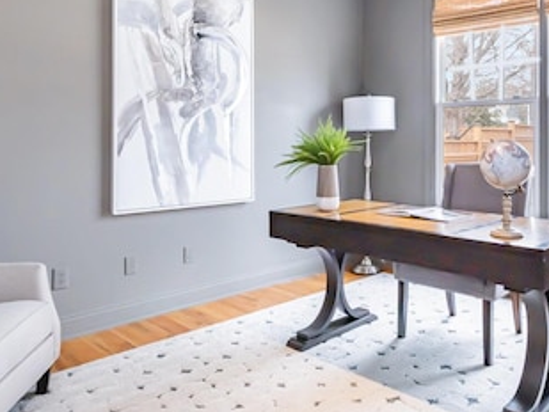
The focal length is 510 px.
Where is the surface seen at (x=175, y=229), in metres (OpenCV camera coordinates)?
(-0.63, 0.14, 3.46)

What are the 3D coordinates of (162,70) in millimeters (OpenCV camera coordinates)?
(-694, -872, 3221)

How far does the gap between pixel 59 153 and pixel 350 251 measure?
172 cm

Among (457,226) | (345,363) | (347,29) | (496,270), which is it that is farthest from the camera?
(347,29)

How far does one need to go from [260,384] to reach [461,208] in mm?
1508

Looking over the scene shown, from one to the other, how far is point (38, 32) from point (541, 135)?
10.6ft

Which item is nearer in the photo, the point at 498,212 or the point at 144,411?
the point at 144,411

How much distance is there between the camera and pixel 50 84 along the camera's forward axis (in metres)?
2.89

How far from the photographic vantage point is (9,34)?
2.72 meters

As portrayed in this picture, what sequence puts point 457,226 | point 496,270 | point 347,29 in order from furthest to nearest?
point 347,29 → point 457,226 → point 496,270

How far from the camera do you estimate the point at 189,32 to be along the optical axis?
130 inches

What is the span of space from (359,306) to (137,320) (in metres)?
1.39

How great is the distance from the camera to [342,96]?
4392 mm

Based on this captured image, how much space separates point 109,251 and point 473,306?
90.7 inches

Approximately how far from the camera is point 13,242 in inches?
113

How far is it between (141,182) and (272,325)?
118cm

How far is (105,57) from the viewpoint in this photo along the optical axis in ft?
9.98

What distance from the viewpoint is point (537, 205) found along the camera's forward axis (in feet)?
11.3

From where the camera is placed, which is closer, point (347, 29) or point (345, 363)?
point (345, 363)

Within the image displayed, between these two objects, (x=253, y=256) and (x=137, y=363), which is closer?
(x=137, y=363)

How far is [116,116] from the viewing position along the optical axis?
3.08m

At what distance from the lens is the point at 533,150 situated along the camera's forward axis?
343 cm

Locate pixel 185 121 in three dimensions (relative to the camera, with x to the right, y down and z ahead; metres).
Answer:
(-0.57, -0.57, 3.36)
